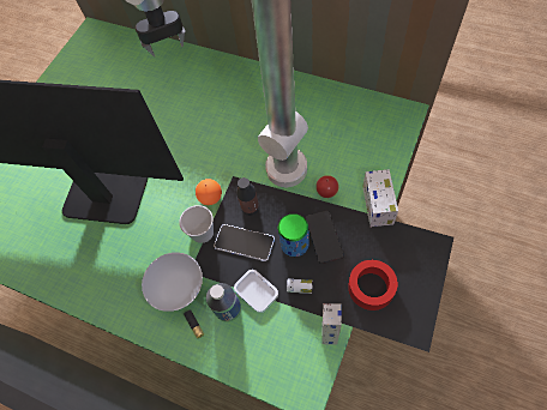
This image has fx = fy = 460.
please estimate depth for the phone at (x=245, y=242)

1.22 m.

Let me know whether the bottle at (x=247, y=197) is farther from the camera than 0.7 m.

Yes.

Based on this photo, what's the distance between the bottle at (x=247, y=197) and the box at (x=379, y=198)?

0.33 m.

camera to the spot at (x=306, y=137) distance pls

1.37 m.

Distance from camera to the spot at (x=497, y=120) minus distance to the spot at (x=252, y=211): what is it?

1.00 m.

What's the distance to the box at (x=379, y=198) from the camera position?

1.17 m.

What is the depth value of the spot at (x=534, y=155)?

2.14 m.

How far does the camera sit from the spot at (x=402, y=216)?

2.05 m.

